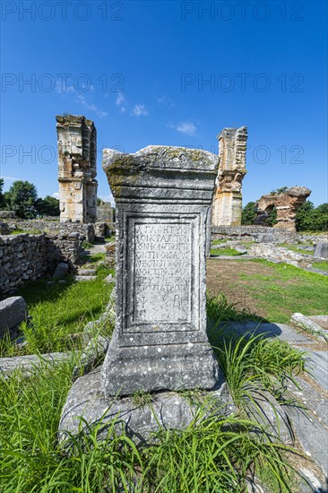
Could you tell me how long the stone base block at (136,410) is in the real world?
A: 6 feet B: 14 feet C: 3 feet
C

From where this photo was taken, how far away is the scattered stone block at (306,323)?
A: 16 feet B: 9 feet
B

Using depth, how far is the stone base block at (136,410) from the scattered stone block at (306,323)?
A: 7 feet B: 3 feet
A

